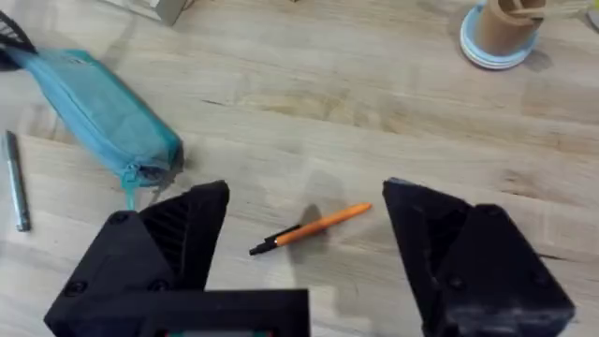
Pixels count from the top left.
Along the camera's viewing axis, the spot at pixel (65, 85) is 0.359 metres out.
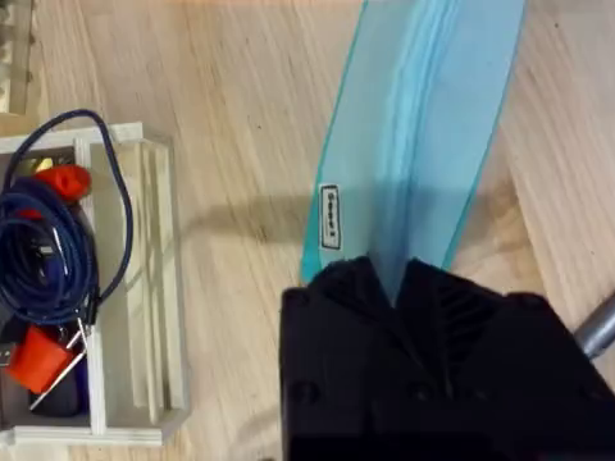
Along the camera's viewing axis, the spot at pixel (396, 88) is 0.200 metres out.
